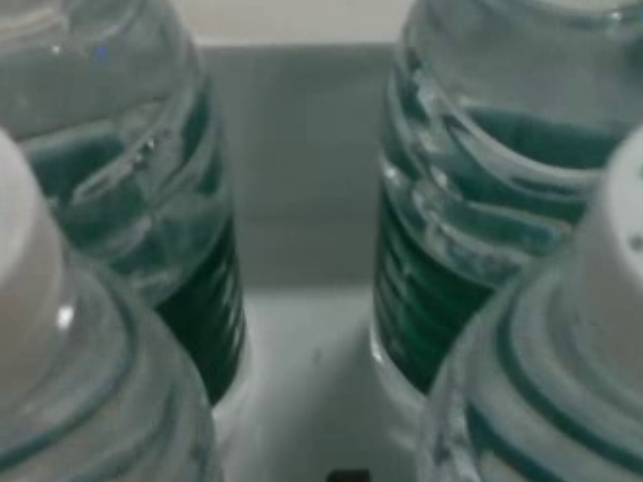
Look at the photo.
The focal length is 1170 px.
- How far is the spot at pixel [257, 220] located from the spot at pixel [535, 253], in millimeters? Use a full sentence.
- The actual distance between the spot at pixel [257, 220] and the spot at pixel [535, 253] is close to 141 mm.
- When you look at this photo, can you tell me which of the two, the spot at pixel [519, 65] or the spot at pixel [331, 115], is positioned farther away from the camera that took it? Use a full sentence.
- Between the spot at pixel [519, 65] and the spot at pixel [331, 115], the object deeper in the scene is the spot at pixel [331, 115].
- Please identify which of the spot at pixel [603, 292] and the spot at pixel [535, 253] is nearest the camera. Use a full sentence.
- Between the spot at pixel [603, 292] and the spot at pixel [535, 253], the one closer to the camera is the spot at pixel [603, 292].
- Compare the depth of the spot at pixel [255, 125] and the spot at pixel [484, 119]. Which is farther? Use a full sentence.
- When the spot at pixel [255, 125] and the spot at pixel [484, 119] are compared by camera distance, the farther is the spot at pixel [255, 125].
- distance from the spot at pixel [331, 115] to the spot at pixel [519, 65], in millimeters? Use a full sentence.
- The real-world distance between the spot at pixel [331, 115] and the spot at pixel [519, 65] is approximately 121 mm.
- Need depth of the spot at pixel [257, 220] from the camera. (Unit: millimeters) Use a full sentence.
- The spot at pixel [257, 220] has a depth from the camera of 349 mm.
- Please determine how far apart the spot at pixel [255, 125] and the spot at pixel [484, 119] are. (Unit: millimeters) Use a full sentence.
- The real-world distance between the spot at pixel [255, 125] and the spot at pixel [484, 119] is approximately 123 mm.
